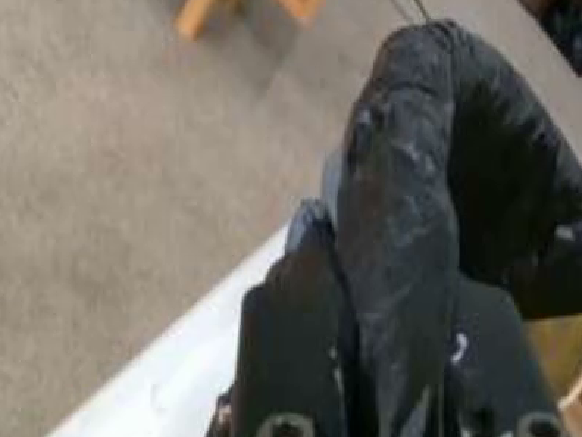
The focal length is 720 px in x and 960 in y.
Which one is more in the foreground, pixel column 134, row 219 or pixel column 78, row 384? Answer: pixel column 78, row 384
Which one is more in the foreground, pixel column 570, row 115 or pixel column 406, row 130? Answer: pixel column 406, row 130
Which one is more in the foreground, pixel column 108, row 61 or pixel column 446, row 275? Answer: pixel column 446, row 275
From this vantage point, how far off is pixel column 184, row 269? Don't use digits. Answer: eight hundred fifty-nine millimetres
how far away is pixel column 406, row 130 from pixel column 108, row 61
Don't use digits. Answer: nine hundred nineteen millimetres
